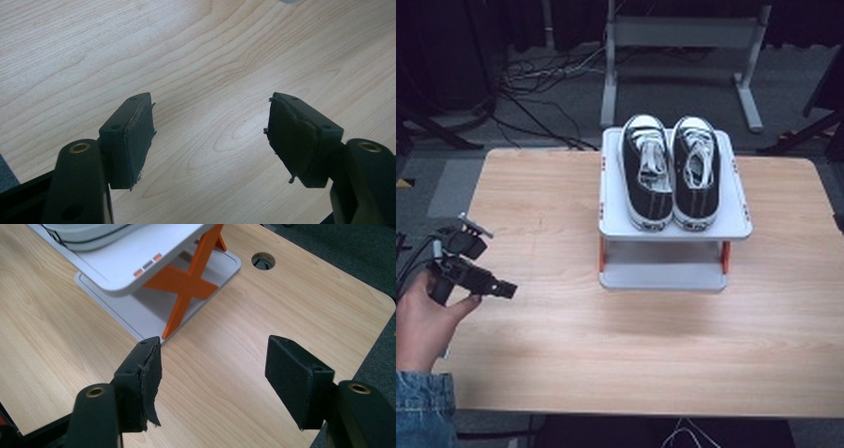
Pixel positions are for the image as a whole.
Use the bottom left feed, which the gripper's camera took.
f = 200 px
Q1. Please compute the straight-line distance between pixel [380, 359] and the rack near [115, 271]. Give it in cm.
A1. 127.4 centimeters.

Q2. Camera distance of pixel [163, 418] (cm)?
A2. 30.8 centimeters.

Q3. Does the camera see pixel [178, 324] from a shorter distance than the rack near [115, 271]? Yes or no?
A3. No.

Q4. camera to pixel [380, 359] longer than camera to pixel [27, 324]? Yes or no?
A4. Yes.

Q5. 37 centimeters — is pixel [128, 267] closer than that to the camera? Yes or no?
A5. Yes.

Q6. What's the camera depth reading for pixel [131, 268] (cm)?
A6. 20.5 centimeters.

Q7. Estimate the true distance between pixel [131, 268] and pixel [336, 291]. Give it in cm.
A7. 38.3 centimeters.

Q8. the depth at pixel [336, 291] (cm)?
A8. 38.9 centimeters.

